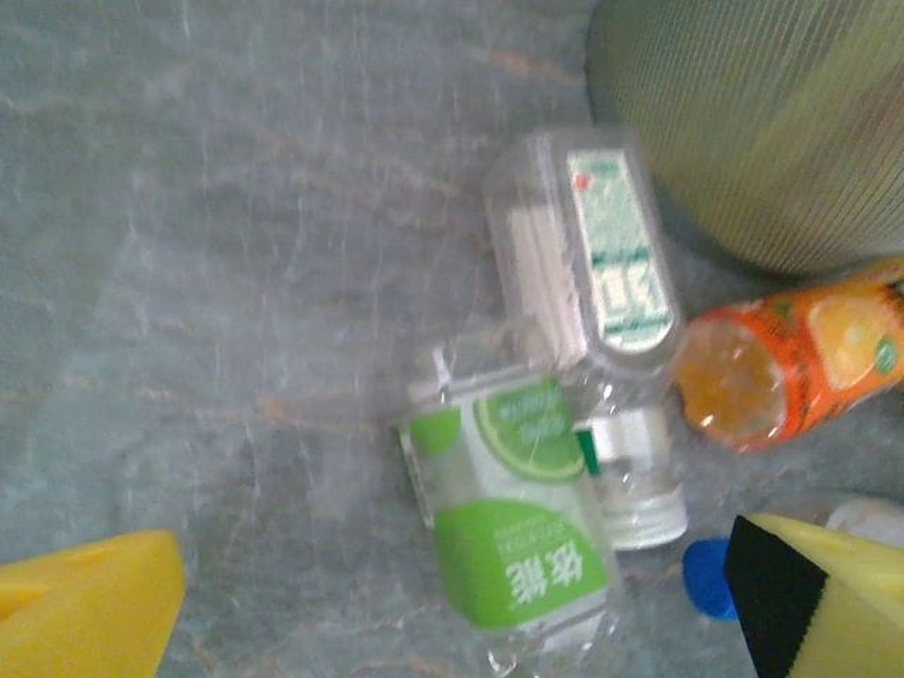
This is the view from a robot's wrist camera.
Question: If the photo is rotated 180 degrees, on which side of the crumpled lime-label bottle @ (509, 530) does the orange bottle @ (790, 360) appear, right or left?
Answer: Left

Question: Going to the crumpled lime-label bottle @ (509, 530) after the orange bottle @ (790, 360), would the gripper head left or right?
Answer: Left

